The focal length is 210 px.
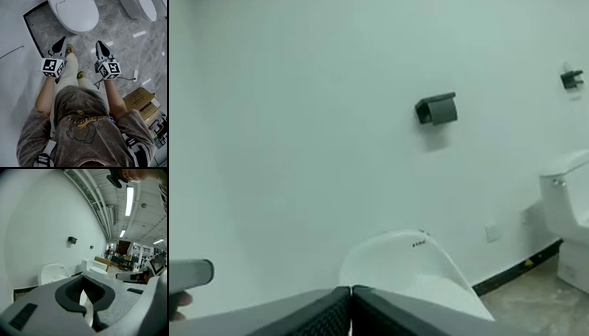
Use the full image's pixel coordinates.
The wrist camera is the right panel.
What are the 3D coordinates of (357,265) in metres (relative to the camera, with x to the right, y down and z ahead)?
(-0.069, 0.329, 0.675)

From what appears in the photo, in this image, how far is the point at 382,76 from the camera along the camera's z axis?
1.010 meters

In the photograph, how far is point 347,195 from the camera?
0.971 m

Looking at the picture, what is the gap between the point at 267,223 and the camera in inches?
36.20

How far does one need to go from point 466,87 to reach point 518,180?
0.574 meters

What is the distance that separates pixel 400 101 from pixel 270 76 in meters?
0.661

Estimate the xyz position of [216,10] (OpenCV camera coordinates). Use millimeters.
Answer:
(-951, -976, 911)

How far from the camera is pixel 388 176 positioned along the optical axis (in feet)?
3.270

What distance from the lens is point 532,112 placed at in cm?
111.1

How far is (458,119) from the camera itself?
3.440 ft

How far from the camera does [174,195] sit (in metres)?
0.585

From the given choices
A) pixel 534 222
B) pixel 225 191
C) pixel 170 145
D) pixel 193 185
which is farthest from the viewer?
pixel 534 222

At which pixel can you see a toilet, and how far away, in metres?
(402, 265), 0.693 metres

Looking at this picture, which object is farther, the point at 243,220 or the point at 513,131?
the point at 513,131

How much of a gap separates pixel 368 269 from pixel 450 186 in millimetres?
580

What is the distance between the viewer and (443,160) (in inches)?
40.60

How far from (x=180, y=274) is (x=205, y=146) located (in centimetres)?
99.5

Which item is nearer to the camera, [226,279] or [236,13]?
[226,279]
